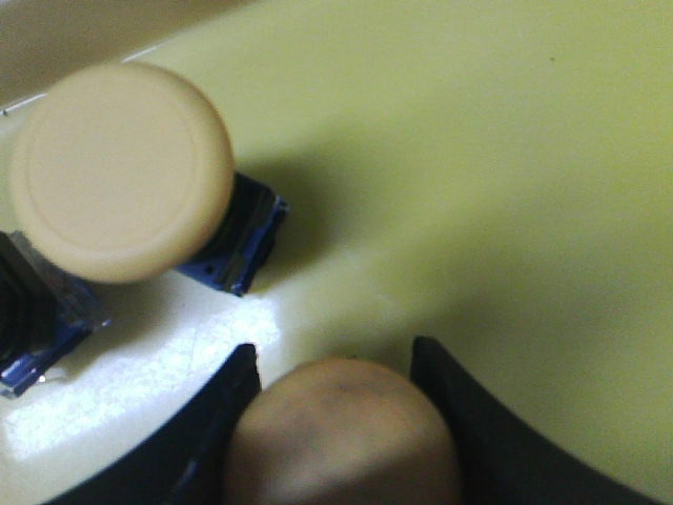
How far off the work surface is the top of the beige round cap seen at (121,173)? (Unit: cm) around 7.7 centimetres
